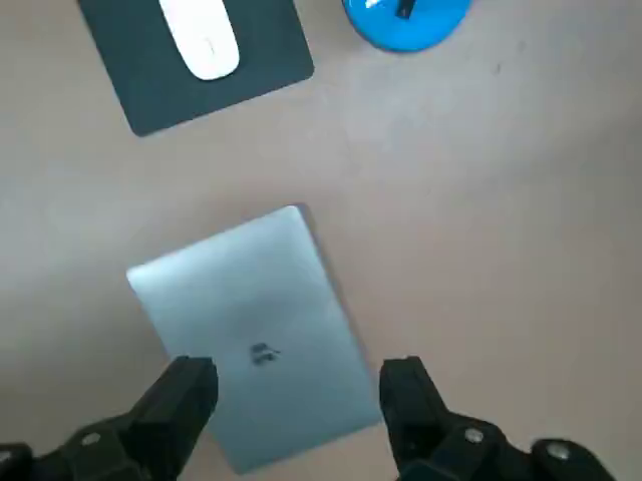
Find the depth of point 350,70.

413 millimeters

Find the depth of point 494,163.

441 millimeters

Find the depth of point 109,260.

443 millimeters

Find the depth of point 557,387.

505 millimeters

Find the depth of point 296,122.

422 millimeters

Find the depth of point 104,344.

463 millimeters

